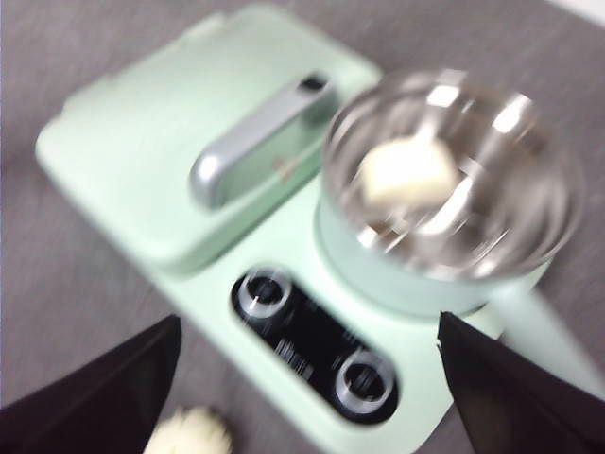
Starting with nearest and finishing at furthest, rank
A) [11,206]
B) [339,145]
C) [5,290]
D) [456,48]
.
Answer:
[339,145] < [5,290] < [11,206] < [456,48]

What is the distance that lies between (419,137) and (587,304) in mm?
218

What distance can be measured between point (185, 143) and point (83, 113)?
0.285ft

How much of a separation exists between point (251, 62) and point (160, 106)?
8.7cm

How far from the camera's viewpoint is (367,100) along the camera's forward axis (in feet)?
0.932

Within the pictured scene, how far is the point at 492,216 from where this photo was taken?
0.315 m

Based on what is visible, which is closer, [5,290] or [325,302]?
[325,302]

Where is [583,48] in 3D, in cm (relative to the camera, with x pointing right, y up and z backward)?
(34.6, 22.4, -54.0)

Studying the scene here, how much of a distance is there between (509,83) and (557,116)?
0.213 feet

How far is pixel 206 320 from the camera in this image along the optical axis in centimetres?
29.2

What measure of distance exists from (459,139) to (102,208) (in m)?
0.260

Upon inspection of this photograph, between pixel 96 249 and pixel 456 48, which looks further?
pixel 456 48

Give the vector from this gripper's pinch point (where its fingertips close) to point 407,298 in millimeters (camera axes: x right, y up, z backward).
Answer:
(60, -16, -143)

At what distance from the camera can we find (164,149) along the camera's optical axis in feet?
1.042

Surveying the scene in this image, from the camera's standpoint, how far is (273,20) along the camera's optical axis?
39.4 centimetres

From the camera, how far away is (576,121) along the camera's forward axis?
47.8 centimetres

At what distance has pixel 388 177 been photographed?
11.13 inches

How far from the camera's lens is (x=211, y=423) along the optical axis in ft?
0.959

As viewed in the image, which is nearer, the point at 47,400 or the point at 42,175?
the point at 47,400

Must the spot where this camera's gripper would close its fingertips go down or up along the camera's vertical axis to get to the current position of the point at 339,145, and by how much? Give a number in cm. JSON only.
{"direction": "up", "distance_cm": 8.3}

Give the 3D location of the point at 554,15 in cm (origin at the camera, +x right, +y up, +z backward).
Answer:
(32.6, 28.0, -56.9)

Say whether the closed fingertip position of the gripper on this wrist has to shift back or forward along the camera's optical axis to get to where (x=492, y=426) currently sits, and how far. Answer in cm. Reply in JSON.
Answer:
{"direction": "back", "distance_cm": 3.0}

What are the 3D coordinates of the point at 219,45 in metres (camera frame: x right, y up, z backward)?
(-0.080, 0.159, -0.378)

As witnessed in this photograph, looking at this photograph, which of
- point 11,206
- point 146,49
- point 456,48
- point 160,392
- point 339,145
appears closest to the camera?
point 160,392

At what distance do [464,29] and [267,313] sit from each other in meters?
0.463

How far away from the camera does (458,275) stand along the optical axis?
0.737ft

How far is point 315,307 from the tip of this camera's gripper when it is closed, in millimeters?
178
